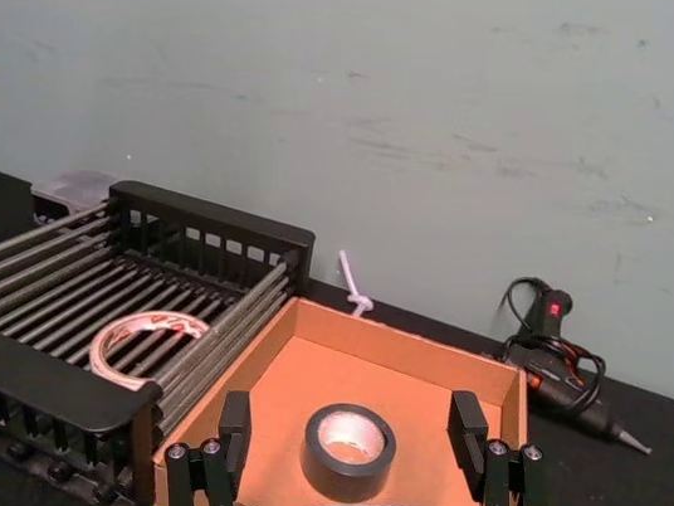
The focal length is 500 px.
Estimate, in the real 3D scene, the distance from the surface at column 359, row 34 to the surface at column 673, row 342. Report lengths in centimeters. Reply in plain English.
approx 39.9 cm
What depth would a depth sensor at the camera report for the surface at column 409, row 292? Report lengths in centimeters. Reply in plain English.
About 52.3 cm.
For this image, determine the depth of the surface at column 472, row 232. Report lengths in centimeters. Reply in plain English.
47.6 cm.
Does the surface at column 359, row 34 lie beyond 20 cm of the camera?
Yes.
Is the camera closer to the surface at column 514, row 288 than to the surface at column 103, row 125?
Yes.
